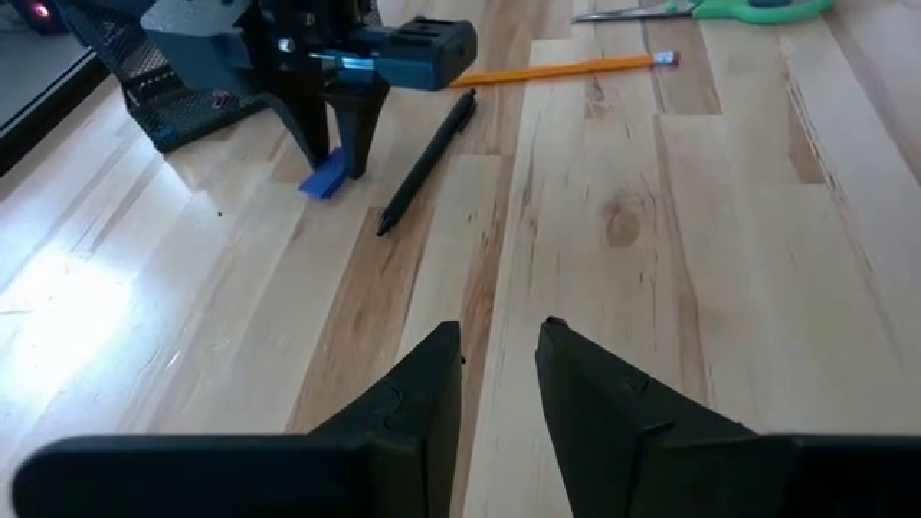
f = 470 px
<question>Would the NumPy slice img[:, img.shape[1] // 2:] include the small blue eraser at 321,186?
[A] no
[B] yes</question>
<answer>A</answer>
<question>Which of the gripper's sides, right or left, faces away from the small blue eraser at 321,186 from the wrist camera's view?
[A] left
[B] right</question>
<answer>B</answer>
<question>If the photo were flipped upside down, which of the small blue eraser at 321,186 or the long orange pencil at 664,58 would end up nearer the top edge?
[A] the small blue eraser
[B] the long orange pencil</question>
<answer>A</answer>
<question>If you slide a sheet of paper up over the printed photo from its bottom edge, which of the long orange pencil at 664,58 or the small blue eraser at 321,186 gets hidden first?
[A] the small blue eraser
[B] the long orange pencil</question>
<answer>A</answer>
